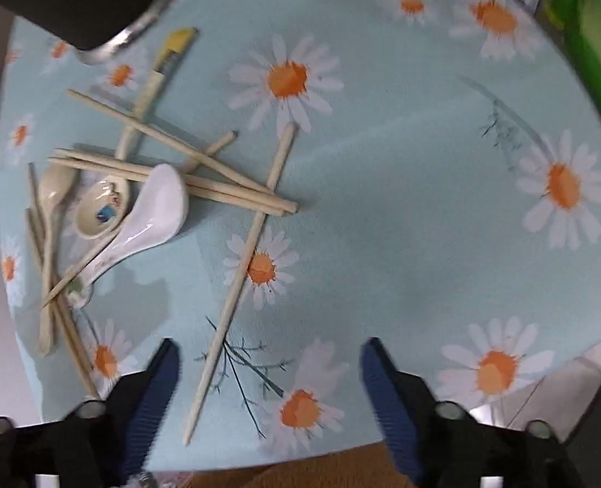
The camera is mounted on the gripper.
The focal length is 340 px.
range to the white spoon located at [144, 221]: 7.0 inches
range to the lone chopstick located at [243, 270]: 6.9 inches
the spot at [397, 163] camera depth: 6.3 inches
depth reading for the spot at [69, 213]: 8.4 inches
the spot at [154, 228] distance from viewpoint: 7.0 inches
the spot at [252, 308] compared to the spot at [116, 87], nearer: the spot at [252, 308]
